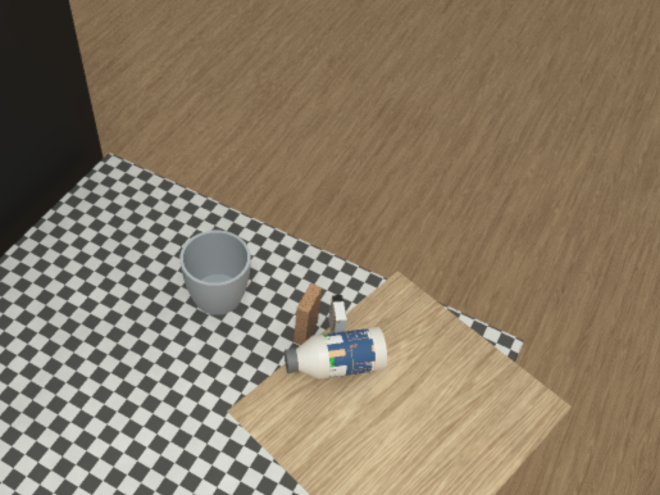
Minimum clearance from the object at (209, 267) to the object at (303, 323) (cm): 8.0
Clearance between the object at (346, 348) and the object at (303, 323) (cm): 0.7
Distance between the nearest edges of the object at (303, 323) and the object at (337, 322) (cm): 1.5
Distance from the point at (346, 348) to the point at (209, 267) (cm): 23.3
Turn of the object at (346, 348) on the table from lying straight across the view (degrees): 12
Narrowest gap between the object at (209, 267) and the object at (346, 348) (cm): 9.6
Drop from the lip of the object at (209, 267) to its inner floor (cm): 7.8
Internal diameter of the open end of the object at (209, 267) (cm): 8.2
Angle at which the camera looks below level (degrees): 51
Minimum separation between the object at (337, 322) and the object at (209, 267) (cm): 11.1
